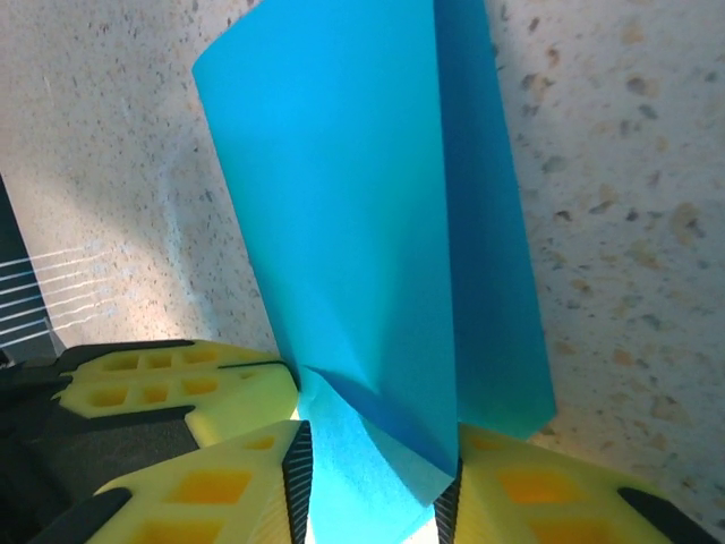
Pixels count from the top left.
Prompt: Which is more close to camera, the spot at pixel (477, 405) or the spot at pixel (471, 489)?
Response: The spot at pixel (471, 489)

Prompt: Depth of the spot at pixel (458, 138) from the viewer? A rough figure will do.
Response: 0.08 metres

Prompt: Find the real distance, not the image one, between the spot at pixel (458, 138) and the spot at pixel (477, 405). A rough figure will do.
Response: 0.05 metres

